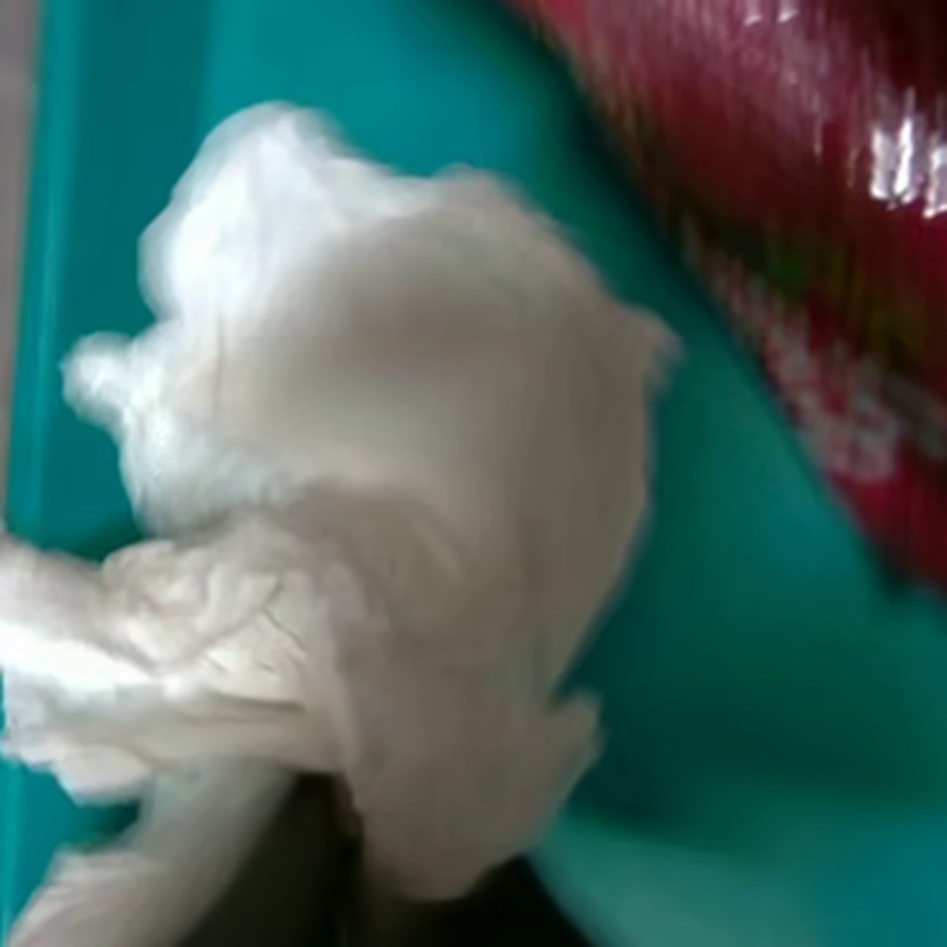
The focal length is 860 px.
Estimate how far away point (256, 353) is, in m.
0.09
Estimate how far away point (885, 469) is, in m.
0.09
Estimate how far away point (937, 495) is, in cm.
8.2
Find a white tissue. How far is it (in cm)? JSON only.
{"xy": [369, 406], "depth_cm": 8.7}
